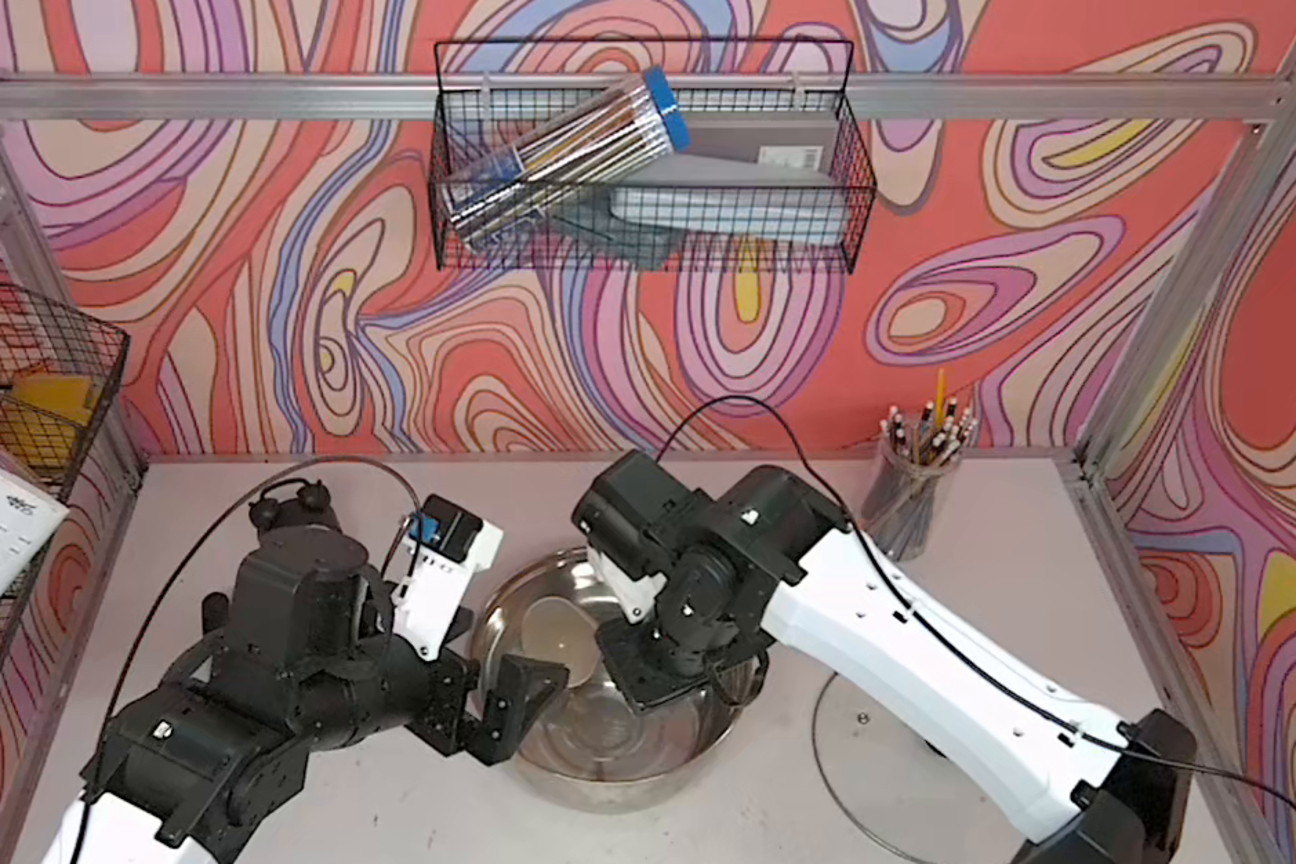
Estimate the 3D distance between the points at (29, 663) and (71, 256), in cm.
42.1
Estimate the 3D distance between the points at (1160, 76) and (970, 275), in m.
0.237
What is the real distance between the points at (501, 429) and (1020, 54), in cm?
65.9
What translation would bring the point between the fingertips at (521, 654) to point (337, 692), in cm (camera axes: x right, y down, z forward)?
-9.6, 0.7, -13.7
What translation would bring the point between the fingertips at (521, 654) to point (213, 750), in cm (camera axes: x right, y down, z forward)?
-13.5, 2.2, -22.2
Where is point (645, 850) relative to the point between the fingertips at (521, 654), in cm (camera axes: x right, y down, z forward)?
10.3, 19.9, 21.5
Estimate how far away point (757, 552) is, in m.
0.541
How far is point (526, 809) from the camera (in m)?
0.932
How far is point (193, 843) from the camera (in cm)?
46.2
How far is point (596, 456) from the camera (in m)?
1.268
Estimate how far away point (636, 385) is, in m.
1.192
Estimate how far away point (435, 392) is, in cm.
119.2
